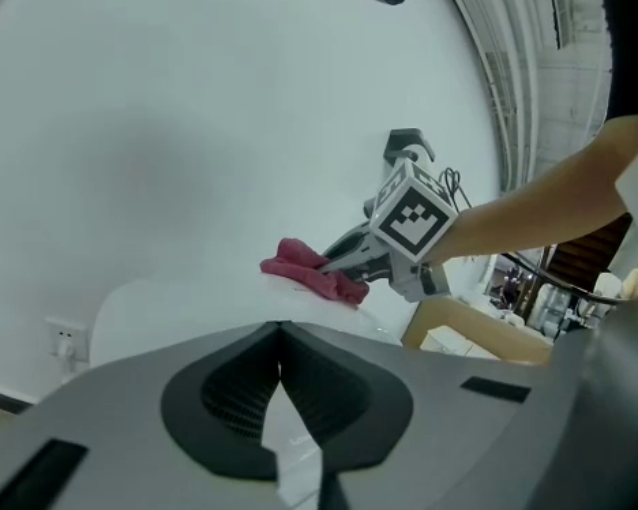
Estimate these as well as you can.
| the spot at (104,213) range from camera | 21.2 centimetres. |
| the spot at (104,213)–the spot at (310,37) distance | 55.7 centimetres. |
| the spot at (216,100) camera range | 26.1 centimetres. |
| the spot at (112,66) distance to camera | 12.9 centimetres. |
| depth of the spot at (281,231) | 44.4 centimetres. |
